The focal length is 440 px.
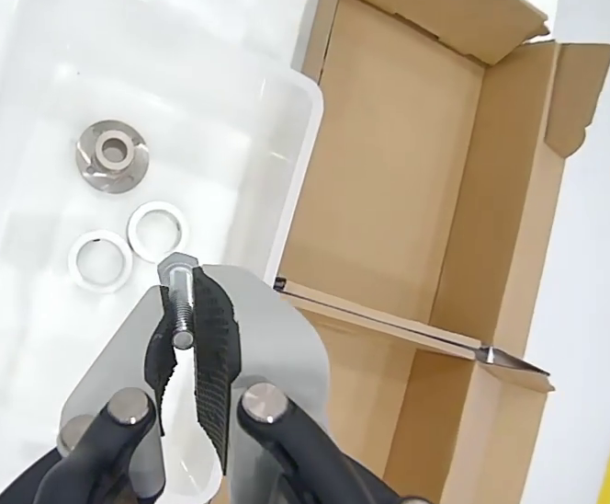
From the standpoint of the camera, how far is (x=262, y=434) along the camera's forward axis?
3.09 inches

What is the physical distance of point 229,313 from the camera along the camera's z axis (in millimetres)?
106

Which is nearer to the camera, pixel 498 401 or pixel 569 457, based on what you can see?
pixel 498 401

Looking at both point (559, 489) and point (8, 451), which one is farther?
point (559, 489)

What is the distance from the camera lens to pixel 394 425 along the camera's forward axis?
45.5 cm

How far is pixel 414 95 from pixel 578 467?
173.0 cm

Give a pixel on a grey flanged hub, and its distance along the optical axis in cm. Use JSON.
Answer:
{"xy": [112, 157], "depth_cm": 32.8}

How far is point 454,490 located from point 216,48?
46.2 centimetres

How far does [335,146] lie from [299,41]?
0.324 feet

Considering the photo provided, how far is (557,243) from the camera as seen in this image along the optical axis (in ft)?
5.357

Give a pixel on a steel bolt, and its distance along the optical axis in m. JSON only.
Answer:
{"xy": [177, 303], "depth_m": 0.120}

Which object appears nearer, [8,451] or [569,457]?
[8,451]

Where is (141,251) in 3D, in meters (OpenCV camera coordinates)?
(-0.133, -0.001, 0.336)

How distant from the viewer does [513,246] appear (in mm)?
448

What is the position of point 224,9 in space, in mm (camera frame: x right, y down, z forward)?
(-72, -208, 391)

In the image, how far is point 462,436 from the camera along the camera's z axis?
41.0cm

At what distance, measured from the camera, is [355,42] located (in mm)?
449

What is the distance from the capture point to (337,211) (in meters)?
0.428

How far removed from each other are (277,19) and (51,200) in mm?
255
